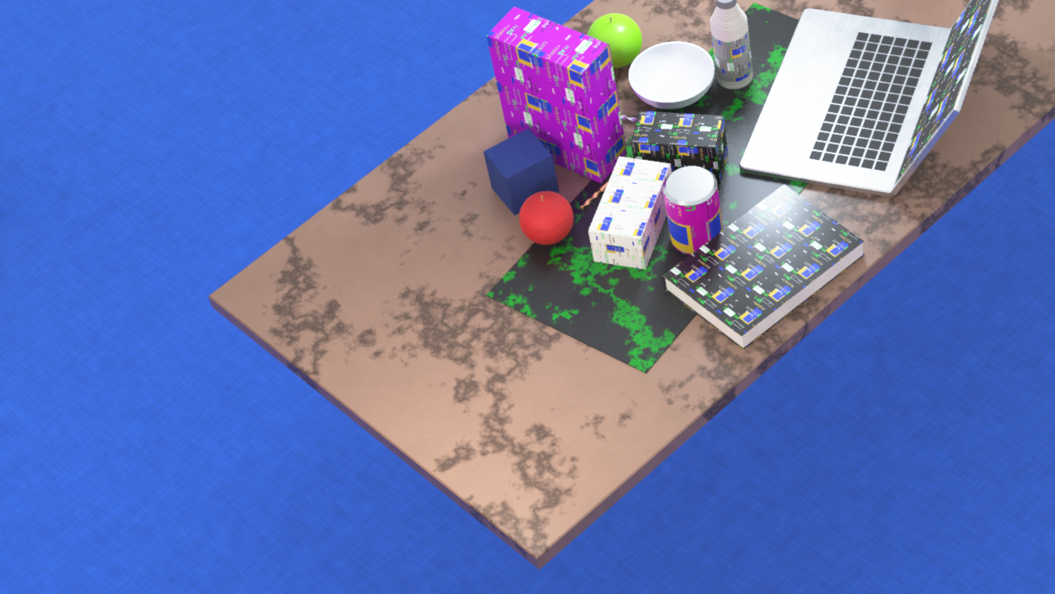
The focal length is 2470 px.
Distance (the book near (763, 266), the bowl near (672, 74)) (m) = 0.43
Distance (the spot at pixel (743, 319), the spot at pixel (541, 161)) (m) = 0.39
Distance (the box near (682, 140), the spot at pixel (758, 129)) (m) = 0.14
